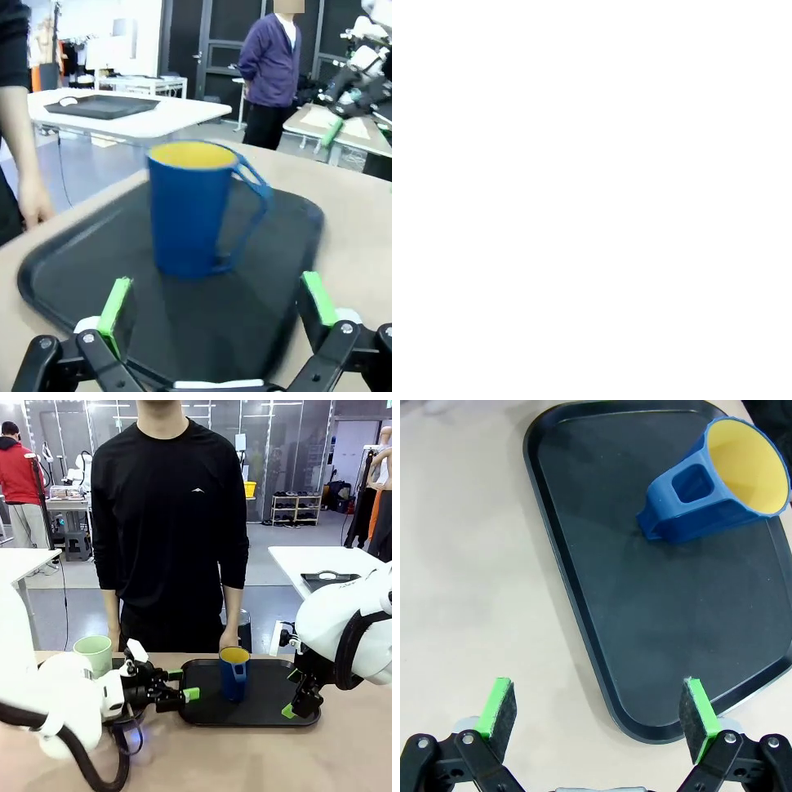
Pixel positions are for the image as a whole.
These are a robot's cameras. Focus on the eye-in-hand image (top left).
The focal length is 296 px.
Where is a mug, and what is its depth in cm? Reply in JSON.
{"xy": [193, 208], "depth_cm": 23.6}
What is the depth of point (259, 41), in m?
1.625
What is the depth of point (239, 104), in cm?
459.3
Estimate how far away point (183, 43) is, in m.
4.625
